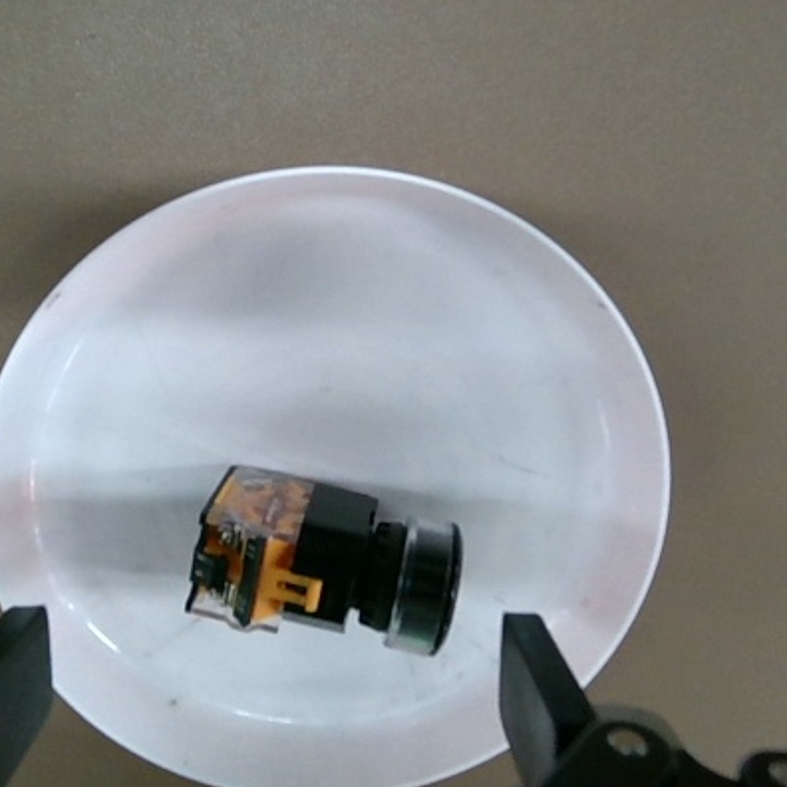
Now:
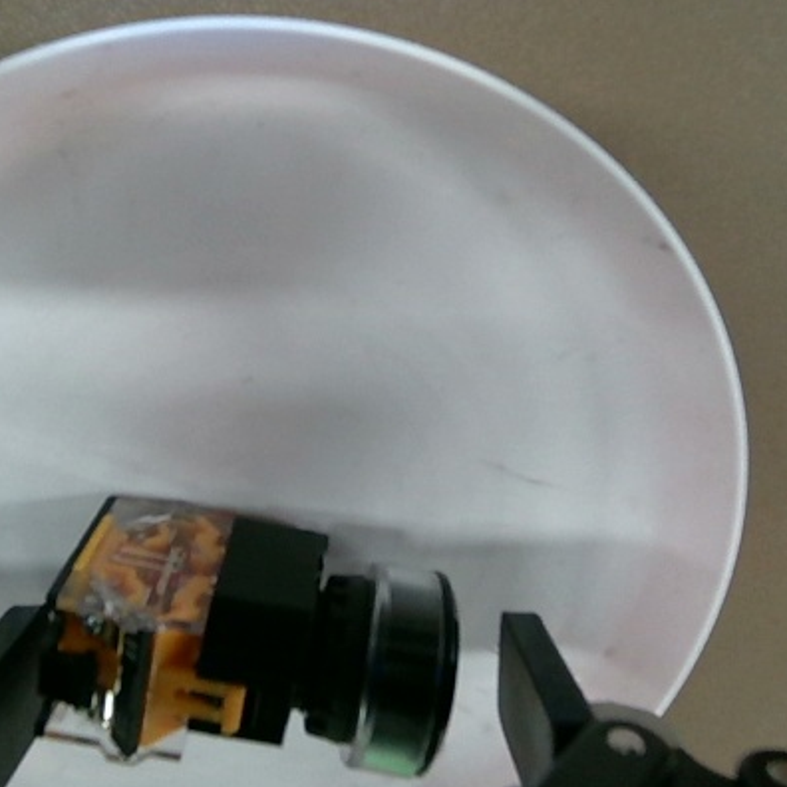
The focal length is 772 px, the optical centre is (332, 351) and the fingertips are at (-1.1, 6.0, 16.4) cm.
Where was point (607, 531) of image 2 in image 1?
[576, 508]
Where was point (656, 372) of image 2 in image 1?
[606, 394]
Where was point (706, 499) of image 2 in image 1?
[644, 489]
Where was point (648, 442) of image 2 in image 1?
[603, 444]
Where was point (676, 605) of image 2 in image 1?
[627, 564]
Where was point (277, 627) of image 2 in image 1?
[343, 544]
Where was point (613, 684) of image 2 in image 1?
[586, 626]
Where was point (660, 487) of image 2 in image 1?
[613, 478]
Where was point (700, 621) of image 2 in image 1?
[642, 574]
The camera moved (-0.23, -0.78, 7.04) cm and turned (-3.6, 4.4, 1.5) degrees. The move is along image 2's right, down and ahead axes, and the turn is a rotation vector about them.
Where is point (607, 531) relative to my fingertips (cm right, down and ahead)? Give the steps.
Same point in image 1: (576, 508)
Lens distortion: small
Without the rotation = (576, 508) rotated by (3.6, -4.4, -1.5) degrees = (513, 450)
Shift in x = 513 − 607 = -94 px
Pixels from centre = 513 − 332 = 181 px
Depth = (focal length × move right − pixels from centre × move ahead) / shift = (772 × (-0.23) − 181 × 7.04) / (-94) = (-177.56 − 1274.24) / (-94) = -1451.8 / (-94) = 15.4 cm
Right of the camera = (x − centre x) × depth / focal length = (607 − 332) × 15.4 / 772 = 5.5 cm
Down from the camera = (y − centre y) × depth / focal length = (531 − 351) × 15.4 / 772 = 3.6 cm
Offset = (right, down, depth) − fingertips = (5.5, 3.6, 15.4) − (-1.1, 6.0, 16.4) = (6.6, -2.4, -1.0) cm
Would the fingertips close on that exact spot? no
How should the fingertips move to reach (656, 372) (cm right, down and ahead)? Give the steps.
Same point in image 1: (606, 394)
Lens distortion: small
Without the rotation = (606, 394) rotated by (3.6, -4.4, -1.5) degrees = (541, 339)
Shift in x = 541 − 656 = -115 px
Pixels from centre = 541 − 332 = 209 px
Depth = (focal length × move right − pixels from centre × move ahead) / shift = (772 × (-0.23) − 209 × 7.04) / (-115) = (-177.56 − 1471.36) / (-115) = -1648.92 / (-115) = 14.3 cm
Right of the camera = (x − centre x) × depth / focal length = (656 − 332) × 14.3 / 772 = 6.0 cm
Down from the camera = (y − centre y) × depth / focal length = (372 − 351) × 14.3 / 772 = 0.4 cm
Offset = (right, down, depth) − fingertips = (6.0, 0.4, 14.3) − (-1.1, 6.0, 16.4) = (7.1, -5.6, -2.1) cm
Would the fingertips close on that exact spot? no
